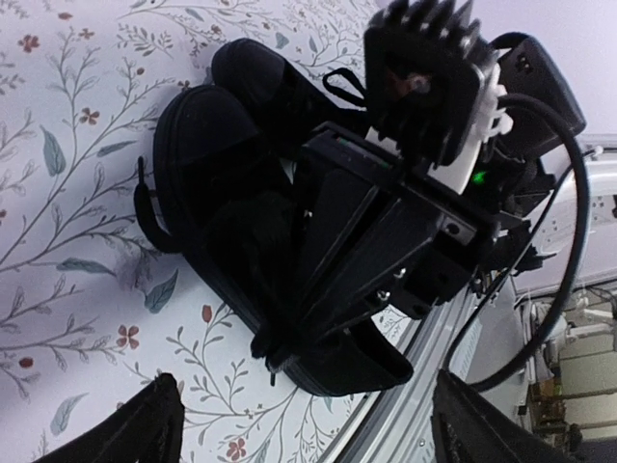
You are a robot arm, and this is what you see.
Prompt: To end up at the shoe at (224,188), should the floral cloth at (101,313) be nudged left or right?
[A] left [B] right
Response: B

Prompt: If the floral cloth at (101,313) were slid to the shoe at (224,188), which way would it move in the image, down or up?
[A] up [B] down
Response: A

